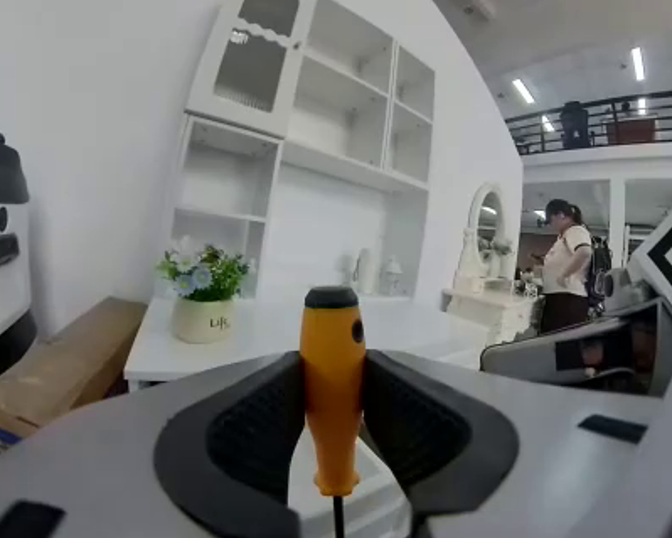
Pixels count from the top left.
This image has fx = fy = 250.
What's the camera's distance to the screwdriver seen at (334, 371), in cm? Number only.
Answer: 10.5
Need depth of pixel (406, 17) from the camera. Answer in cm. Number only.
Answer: 110.7
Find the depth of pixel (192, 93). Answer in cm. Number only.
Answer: 52.0
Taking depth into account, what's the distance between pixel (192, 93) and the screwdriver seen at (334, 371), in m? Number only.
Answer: 0.750
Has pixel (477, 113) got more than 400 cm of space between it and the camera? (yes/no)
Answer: no
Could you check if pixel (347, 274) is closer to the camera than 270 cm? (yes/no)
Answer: yes
